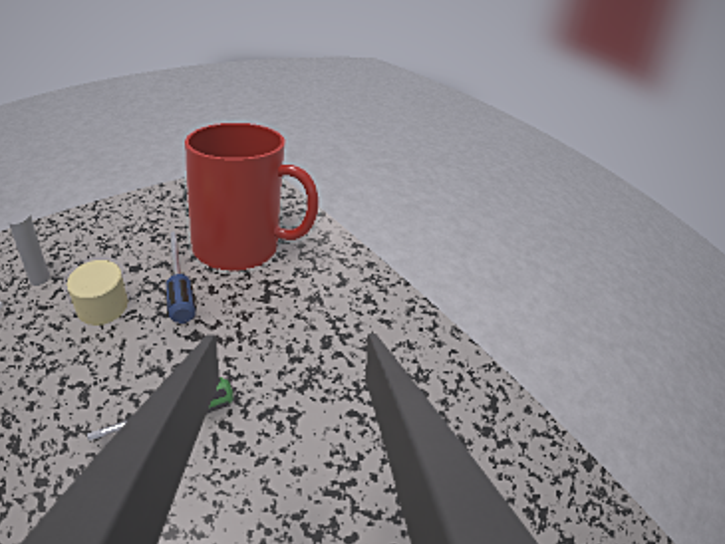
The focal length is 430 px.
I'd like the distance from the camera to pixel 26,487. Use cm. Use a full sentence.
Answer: In this image, the depth of pixel 26,487 is roughly 18.0 centimetres.
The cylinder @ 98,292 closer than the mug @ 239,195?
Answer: Yes.
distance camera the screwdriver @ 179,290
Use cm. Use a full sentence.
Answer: Seen from the camera, the screwdriver @ 179,290 lies at a depth of 31.0 centimetres.
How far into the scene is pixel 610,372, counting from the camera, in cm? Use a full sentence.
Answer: The camera sees pixel 610,372 at a depth of 157.7 centimetres.
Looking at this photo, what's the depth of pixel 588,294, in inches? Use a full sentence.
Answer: The camera is separated from pixel 588,294 by 78.1 inches.
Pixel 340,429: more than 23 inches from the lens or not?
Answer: No.
